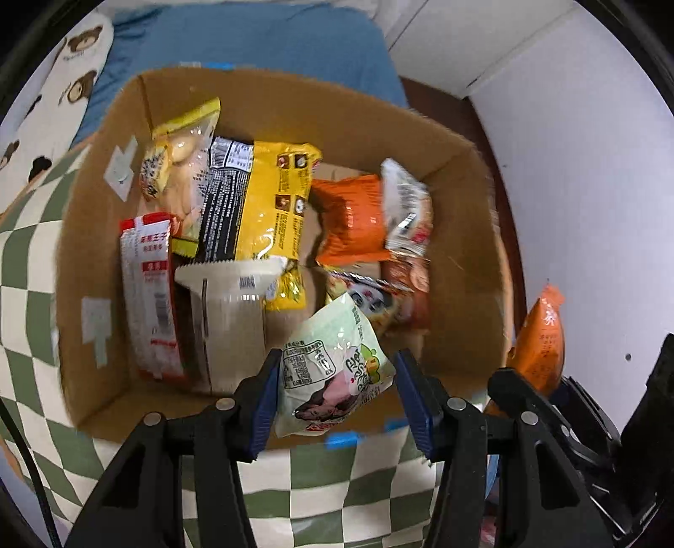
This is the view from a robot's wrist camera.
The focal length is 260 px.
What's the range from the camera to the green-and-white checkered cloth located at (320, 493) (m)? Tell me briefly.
Roughly 0.251 meters.
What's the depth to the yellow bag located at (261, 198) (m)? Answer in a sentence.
It's about 0.195 meters away.
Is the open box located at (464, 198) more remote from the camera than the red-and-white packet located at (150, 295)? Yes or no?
Yes
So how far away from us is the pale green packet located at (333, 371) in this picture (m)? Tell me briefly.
0.105 meters.
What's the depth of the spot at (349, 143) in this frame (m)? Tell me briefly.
0.233 meters.
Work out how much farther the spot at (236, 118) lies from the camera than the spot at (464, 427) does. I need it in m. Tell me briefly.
by 0.115 meters
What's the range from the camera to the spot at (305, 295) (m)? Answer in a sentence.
I'd say 0.245 meters.
